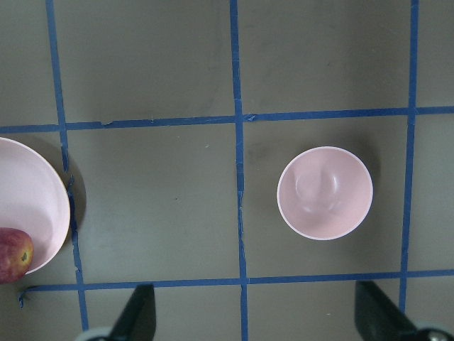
Is the small pink bowl at <325, 190> further left than the gripper is?
1. Yes
2. No
=> 2
distance gripper fingertips→the apple?
1. 77.1cm
2. 307.8cm
3. 38.6cm
4. 154.0cm
=> 3
Does the TCP fall short of the small pink bowl at <325, 190> after 70cm along its heading?
1. Yes
2. No
=> 2
